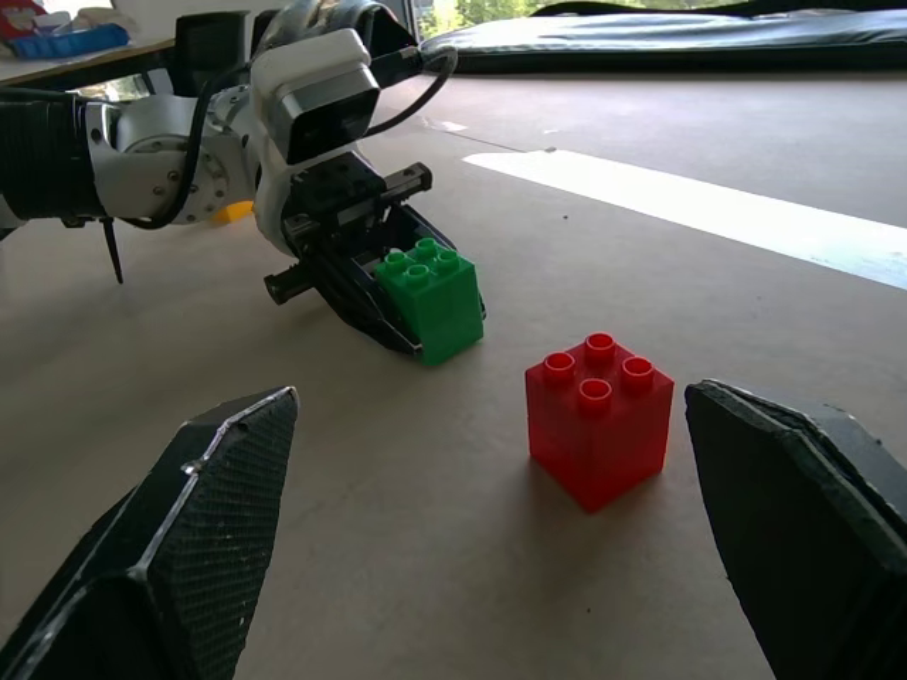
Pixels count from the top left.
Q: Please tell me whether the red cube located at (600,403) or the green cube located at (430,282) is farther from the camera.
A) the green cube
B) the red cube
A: A
